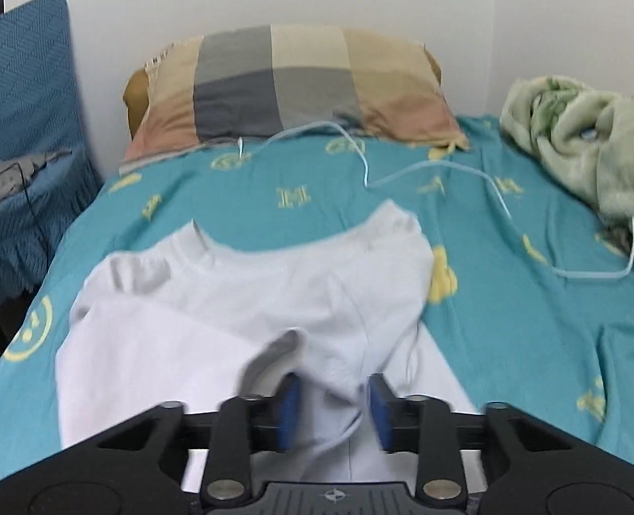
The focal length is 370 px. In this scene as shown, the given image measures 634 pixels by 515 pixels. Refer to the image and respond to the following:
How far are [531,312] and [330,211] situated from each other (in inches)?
9.71

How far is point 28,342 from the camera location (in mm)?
266

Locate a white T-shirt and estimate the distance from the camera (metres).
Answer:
(243,305), 0.286 metres

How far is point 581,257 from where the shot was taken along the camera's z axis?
367 millimetres

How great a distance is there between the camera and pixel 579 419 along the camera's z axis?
0.190 m

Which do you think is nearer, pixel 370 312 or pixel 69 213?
pixel 370 312

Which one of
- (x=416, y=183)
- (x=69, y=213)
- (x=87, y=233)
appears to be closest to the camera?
(x=87, y=233)

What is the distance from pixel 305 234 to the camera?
389 mm

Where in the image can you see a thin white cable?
(432, 163)

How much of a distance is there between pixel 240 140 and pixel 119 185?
0.241m

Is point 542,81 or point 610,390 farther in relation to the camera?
point 542,81

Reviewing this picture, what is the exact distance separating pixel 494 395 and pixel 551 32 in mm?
1045

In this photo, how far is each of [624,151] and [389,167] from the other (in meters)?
0.357

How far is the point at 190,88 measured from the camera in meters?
0.697

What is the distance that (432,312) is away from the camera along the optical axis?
11.32 inches

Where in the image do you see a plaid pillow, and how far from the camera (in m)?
(292, 87), 0.719 m

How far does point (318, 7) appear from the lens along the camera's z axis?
2.828 feet

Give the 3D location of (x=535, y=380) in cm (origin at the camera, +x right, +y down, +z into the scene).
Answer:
(15.9, 8.7, 22.5)

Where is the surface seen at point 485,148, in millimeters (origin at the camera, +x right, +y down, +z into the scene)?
(327, -222, 654)

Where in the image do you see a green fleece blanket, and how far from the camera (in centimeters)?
(629, 186), 33.9 centimeters

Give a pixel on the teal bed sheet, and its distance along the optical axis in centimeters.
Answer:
(530, 325), 27.4 centimeters

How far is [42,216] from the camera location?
62.2 centimetres
